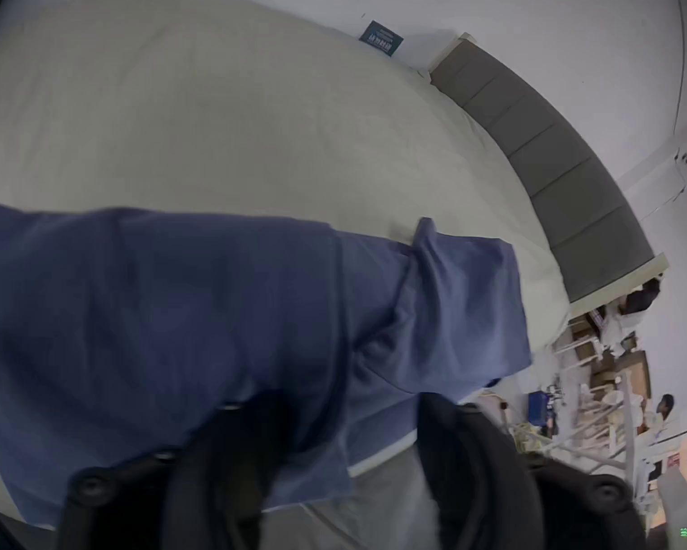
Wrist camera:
- the spot at pixel [254, 66] camera depth: 0.248 meters
- estimated depth of the spot at pixel [474, 133]: 0.668 meters
- distance between the spot at pixel [285, 63] and the spot at pixel [480, 207]: 0.394 meters
- depth order the spot at pixel [285, 63] vs the spot at pixel [508, 203] - farther: the spot at pixel [508, 203]
- Euclidean the spot at pixel [254, 66]–the spot at pixel [508, 203]: 0.573 meters
